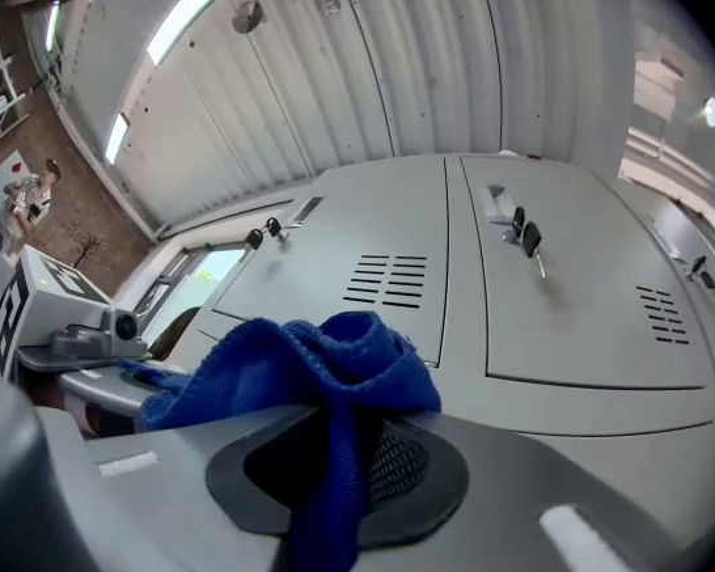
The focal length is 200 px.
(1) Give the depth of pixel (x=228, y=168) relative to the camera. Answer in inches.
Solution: 67.1 in
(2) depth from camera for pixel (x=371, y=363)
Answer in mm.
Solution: 83 mm
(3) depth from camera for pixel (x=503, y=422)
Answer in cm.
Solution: 8.3 cm
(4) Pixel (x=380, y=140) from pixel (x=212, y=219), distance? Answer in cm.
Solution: 227.8 cm
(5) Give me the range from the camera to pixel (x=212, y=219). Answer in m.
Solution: 2.182 m
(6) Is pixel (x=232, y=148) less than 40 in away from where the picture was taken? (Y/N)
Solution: N
